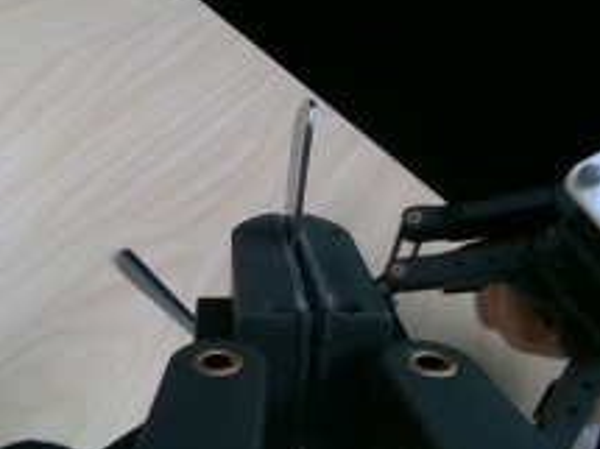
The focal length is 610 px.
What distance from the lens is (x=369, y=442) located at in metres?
0.082

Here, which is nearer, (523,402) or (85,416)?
(85,416)

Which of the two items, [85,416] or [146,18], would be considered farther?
[146,18]

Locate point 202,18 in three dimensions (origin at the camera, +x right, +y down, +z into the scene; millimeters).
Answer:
(-73, -153, 442)

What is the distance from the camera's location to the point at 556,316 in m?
0.240

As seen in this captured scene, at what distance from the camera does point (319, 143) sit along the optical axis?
16.48 inches

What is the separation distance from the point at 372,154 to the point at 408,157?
113 mm

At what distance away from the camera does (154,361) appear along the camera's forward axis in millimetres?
240

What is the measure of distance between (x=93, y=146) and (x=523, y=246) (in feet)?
0.662

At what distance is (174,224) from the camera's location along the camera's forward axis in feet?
0.966

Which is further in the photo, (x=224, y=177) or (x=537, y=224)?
(x=224, y=177)

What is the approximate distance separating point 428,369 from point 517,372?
0.330 meters

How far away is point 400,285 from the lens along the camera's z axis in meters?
0.238

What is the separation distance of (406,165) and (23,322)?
38.7cm

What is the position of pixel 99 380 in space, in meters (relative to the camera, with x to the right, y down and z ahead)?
(-0.076, 0.059, 0.221)

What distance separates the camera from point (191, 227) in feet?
0.982

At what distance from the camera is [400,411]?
0.067 meters

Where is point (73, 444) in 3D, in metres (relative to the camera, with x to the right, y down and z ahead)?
(-0.078, 0.076, 0.201)

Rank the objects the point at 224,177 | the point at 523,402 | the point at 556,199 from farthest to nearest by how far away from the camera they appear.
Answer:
the point at 523,402 → the point at 224,177 → the point at 556,199

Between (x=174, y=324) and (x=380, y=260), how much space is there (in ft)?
0.510

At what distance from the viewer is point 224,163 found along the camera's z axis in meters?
0.347

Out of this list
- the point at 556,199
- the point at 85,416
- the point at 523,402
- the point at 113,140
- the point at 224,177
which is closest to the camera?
the point at 85,416

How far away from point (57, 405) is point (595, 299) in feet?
0.627
